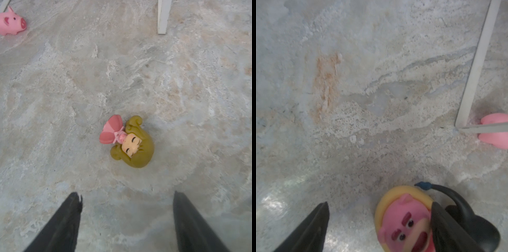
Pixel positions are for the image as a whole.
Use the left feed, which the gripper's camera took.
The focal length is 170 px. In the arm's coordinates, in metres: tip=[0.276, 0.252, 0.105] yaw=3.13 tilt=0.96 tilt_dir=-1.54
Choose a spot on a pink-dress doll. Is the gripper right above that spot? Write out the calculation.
Pink-dress doll: at (127, 142)
Going straight down, the gripper lands at: (131, 201)
Error right in the image ~ -0.002 m
Error up in the image ~ 0.048 m
Image right, in the arm's axes = (cos(yaw), sin(yaw)) = (cos(3.13), sin(3.13)) = (-1.000, 0.012)
Image up, in the arm's axes = (-sin(yaw), cos(yaw)) = (-0.012, -1.000)
Move = error right * image right + error up * image up = -0.002 * (-1.000, 0.012) + 0.048 * (-0.012, -1.000) = (0.001, -0.048) m
New position = tip + move = (0.276, 0.252) + (0.001, -0.048) = (0.277, 0.204) m
Length of the move = sqrt(0.001**2 + (-0.048)**2) = 0.048 m
Lined up (within 0.02 m)? 0.048 >= 0.02, so no
